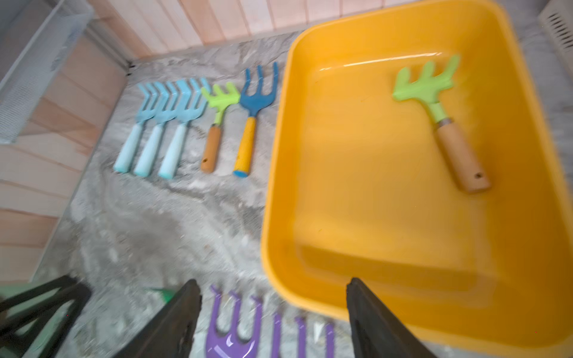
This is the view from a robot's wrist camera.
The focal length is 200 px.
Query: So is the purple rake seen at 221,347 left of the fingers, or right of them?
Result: Hmm, left.
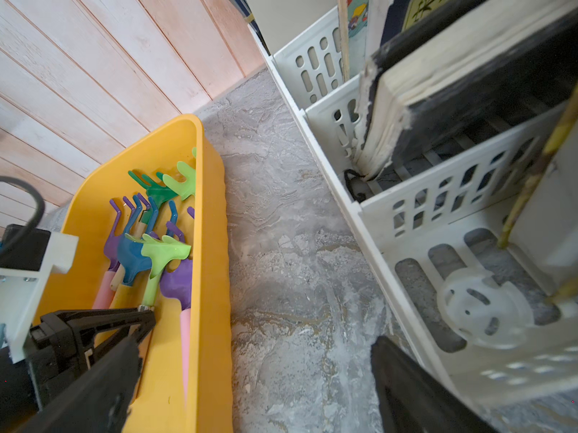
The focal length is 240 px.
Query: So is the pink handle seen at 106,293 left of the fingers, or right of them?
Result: Hmm, left.
